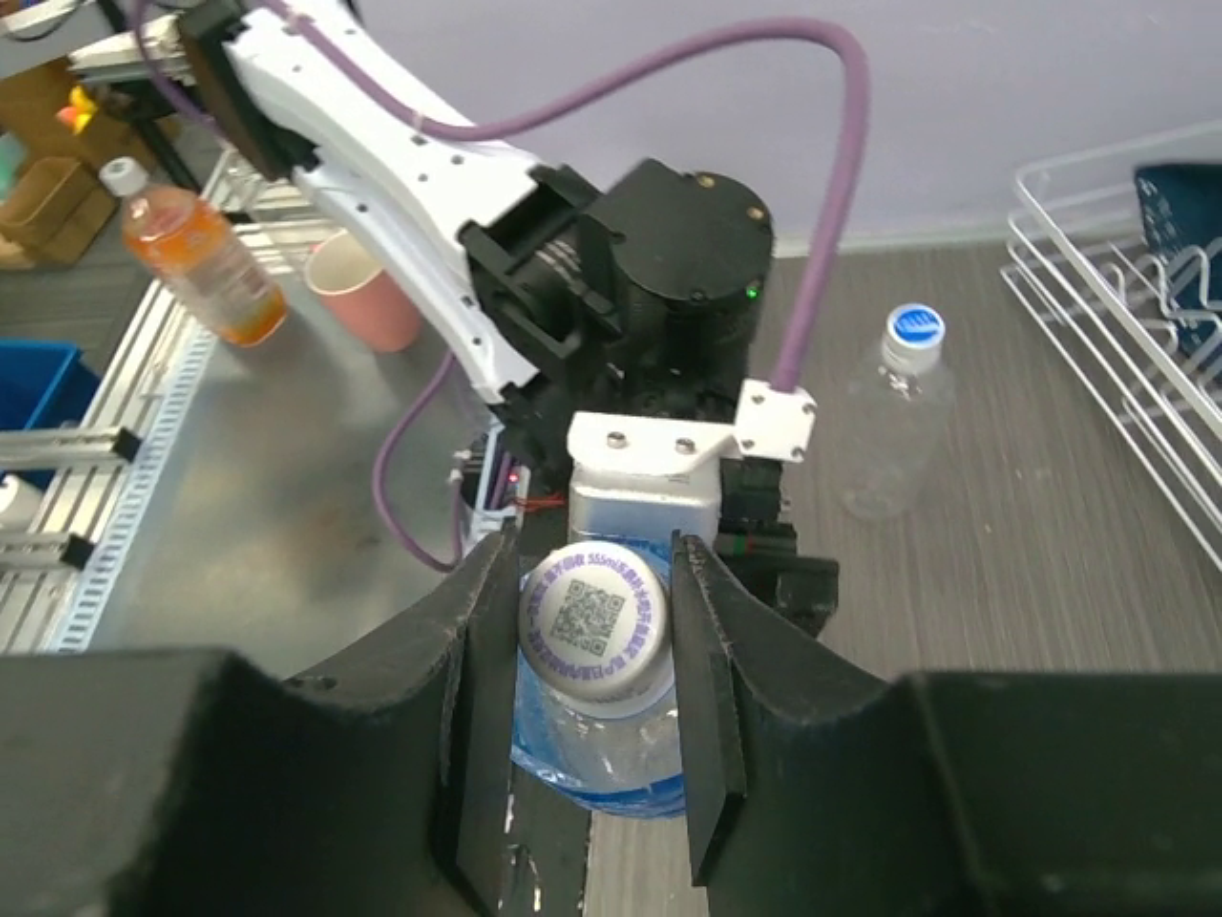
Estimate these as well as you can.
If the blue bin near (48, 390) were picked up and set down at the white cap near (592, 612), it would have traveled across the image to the right.
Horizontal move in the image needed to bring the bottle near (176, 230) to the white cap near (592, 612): right.
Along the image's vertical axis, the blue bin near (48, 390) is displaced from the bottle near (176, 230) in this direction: down.
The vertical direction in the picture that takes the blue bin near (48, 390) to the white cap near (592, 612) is down.
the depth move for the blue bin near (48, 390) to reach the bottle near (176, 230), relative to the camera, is closer
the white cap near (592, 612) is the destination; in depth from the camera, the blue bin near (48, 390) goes closer
